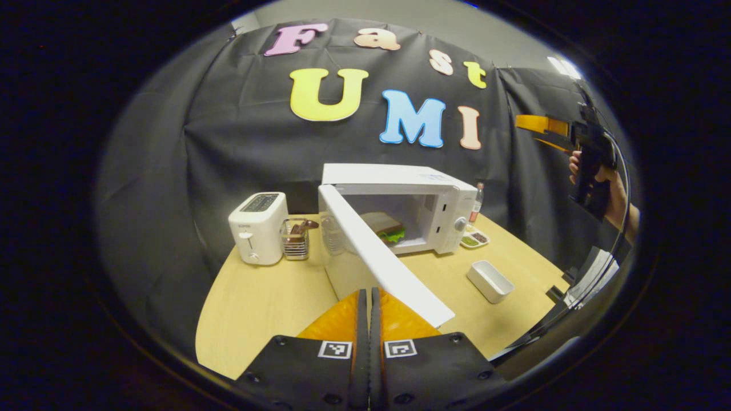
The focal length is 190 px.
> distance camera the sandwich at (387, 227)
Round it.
Around 61 centimeters
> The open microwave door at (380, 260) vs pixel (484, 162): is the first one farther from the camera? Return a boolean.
False
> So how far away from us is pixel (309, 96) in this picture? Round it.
Around 61 centimeters
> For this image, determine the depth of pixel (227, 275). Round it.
Around 40 centimeters
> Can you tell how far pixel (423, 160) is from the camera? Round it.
Around 90 centimeters
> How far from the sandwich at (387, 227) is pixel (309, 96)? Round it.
Around 69 centimeters
